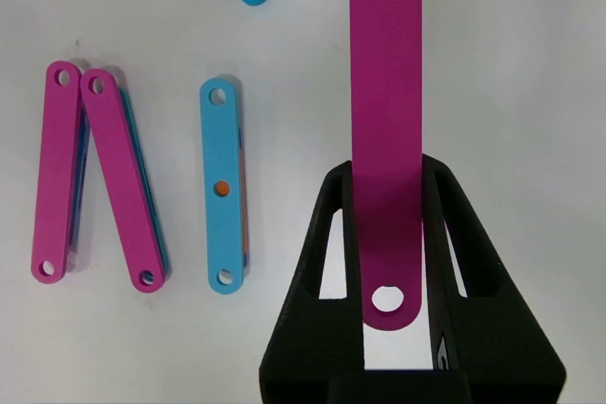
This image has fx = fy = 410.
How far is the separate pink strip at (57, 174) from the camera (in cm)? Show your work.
True size ≈ 12.8 cm
Opposite edges: (49, 283), (66, 62)
Size in pixels = √((66 − 49)² + (283 − 62)²) = 222 px
Distance from the camera = focal length × true size / size in pixels = 410 × 12.8 / 222 = 23.6 cm
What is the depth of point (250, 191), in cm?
23.5
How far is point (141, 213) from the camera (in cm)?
23.0
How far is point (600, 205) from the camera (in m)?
0.221
